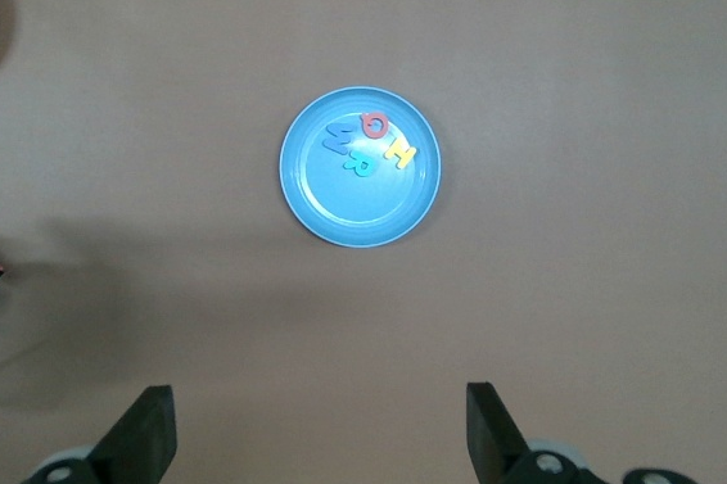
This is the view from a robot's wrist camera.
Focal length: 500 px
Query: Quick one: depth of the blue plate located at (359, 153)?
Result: 62.7 cm
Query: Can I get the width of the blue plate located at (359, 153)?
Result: 19.7 cm
